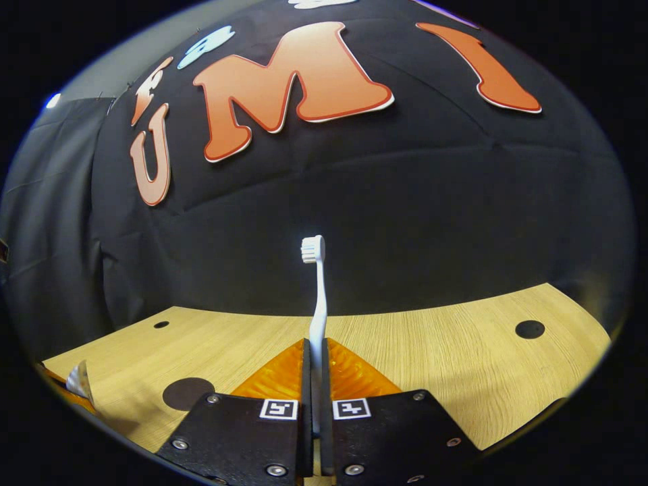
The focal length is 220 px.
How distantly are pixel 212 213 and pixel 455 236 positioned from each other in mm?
470

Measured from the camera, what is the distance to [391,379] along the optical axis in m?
0.207

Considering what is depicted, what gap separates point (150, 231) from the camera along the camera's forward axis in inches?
21.39

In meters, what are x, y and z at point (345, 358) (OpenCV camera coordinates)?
(0.014, 0.077, 0.112)

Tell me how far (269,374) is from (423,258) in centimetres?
30.4

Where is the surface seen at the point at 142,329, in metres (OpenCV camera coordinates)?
(-0.502, 0.271, 0.395)

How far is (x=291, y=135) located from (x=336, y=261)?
0.256 meters

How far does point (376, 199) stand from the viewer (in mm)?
315

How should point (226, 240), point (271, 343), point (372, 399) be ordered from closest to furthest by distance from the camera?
1. point (372, 399)
2. point (271, 343)
3. point (226, 240)

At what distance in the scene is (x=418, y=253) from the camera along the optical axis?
0.324 meters

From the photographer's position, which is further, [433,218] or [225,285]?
[225,285]

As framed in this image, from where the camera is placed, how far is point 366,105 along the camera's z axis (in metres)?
0.261

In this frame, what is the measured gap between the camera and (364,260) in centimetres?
35.6

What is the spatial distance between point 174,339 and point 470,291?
2.026 feet

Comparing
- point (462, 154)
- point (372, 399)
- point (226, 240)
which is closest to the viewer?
point (372, 399)

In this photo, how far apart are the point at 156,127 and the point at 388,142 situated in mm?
621

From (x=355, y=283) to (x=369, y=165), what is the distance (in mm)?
227

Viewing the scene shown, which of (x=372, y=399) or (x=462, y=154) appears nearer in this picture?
(x=372, y=399)

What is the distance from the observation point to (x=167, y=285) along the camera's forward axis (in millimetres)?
606

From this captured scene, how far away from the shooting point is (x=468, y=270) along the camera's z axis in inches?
11.96

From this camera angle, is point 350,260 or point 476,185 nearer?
point 476,185

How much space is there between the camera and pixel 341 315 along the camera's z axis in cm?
41.2

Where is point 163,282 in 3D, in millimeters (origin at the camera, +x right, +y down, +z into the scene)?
(-583, 160, 615)
